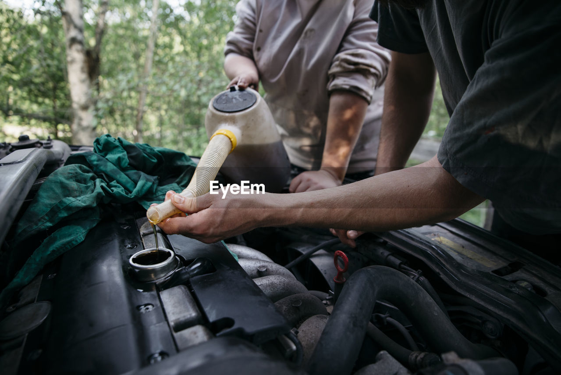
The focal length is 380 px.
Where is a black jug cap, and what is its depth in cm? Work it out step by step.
Location: (234, 100)
Edge pixels: (212, 104), (256, 97)
Size in pixels = √((256 − 212)² + (104 − 97)²) = 45 px
Real size ≈ 8.7 cm
Distance from the camera = focal length × real size / size in pixels = 380 × 8.7 / 45 = 73.5 cm
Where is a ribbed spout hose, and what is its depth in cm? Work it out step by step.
Location: (200, 174)
Edge pixels: (156, 223), (233, 134)
Size in pixels = √((233 − 156)² + (223 − 134)²) = 118 px
Real size ≈ 18.6 cm
Distance from the camera = focal length × real size / size in pixels = 380 × 18.6 / 118 = 59.9 cm
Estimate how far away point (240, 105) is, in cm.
72.1
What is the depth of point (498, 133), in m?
0.389
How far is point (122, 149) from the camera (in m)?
0.657
